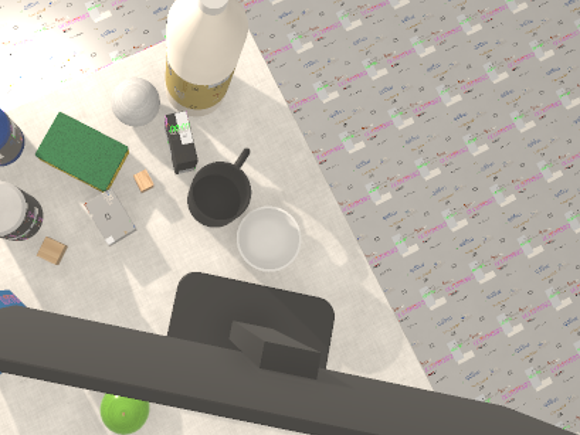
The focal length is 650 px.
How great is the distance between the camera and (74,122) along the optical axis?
32.87 inches

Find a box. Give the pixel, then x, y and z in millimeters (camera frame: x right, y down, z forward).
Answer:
(180, 142), at (-140, -96, 812)

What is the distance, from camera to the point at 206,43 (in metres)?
0.651

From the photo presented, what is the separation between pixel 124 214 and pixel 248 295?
7.94 inches

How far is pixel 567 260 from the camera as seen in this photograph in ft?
6.001

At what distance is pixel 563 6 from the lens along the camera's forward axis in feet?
6.227

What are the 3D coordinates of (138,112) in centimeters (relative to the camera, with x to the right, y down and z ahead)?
(-20.0, -13.8, 82.9)

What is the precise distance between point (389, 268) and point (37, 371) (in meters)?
1.415

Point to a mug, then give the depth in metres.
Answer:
(220,193), 0.896 metres

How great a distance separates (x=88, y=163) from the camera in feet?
2.737

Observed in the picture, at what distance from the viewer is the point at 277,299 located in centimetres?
89.4

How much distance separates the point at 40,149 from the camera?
82.3cm

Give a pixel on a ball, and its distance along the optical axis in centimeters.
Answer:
(135,102), 82.2 centimeters

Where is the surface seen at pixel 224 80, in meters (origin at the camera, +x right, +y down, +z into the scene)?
(-0.079, -0.165, 0.763)

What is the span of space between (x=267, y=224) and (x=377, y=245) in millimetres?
865

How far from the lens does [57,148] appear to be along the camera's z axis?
2.715 ft
